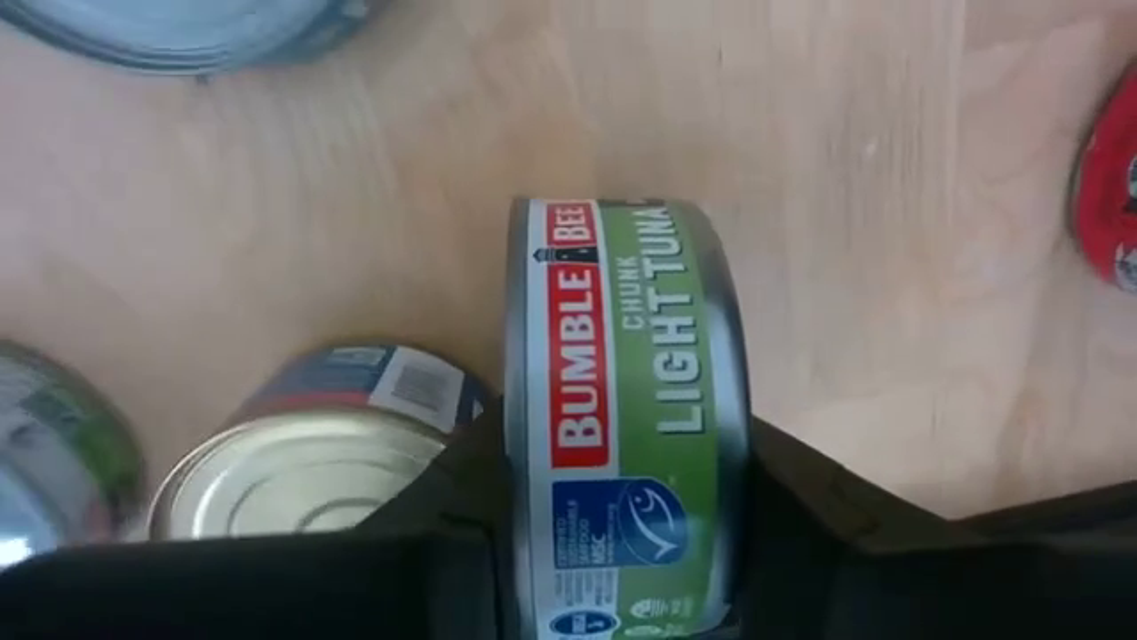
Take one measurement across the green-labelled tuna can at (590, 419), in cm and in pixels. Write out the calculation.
Actual size ≈ 3.3 cm
Edges: (503, 418), (748, 421)
Size in the image = √((748 − 503)² + (421 − 418)²) = 245 px
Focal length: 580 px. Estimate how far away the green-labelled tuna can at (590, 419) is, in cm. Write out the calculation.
Depth = focal length × actual size ÷ size in the image = 580 × 3.3 ÷ 245 = 7.8 cm
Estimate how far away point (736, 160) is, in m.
0.146
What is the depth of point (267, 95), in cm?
13.1
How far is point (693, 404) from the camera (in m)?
0.076
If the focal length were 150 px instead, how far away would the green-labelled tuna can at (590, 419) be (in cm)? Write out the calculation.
Depth = focal length × actual size ÷ size in the image = 150 × 3.3 ÷ 245 = 2.0 cm
